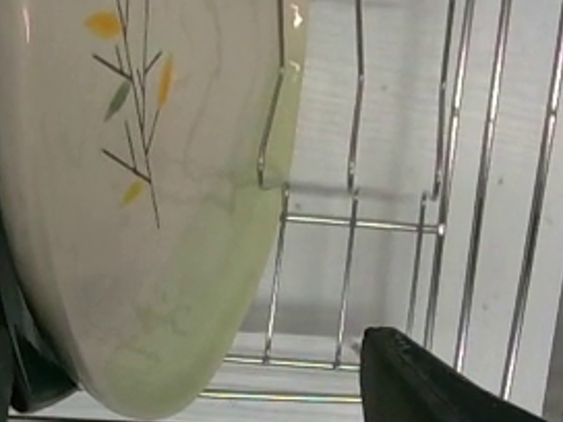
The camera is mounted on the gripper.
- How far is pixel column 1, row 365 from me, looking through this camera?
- 14.0 cm
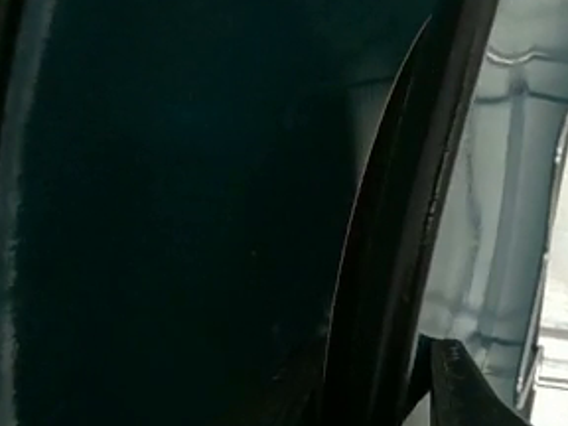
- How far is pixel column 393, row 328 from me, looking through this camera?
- 10.1 cm
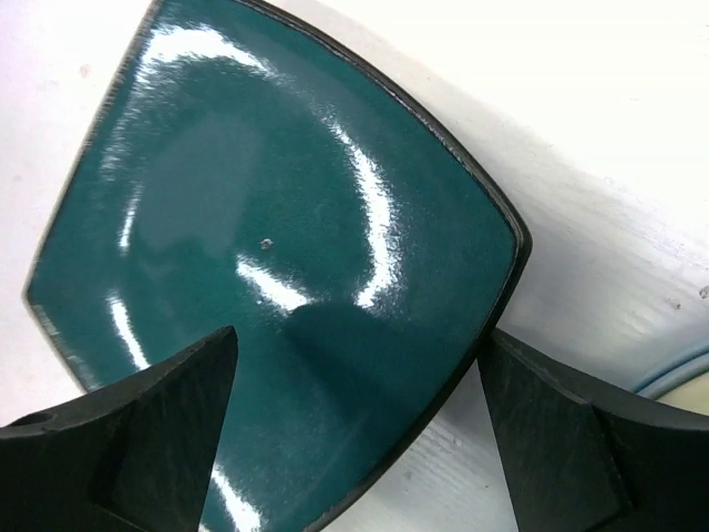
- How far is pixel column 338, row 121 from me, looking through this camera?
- 14.5 cm
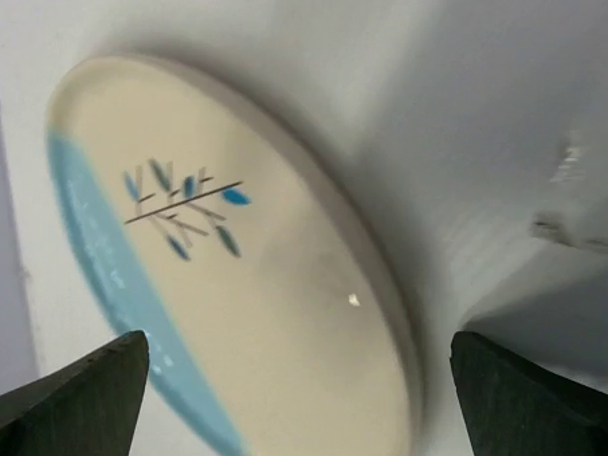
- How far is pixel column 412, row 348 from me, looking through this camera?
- 15.4 cm
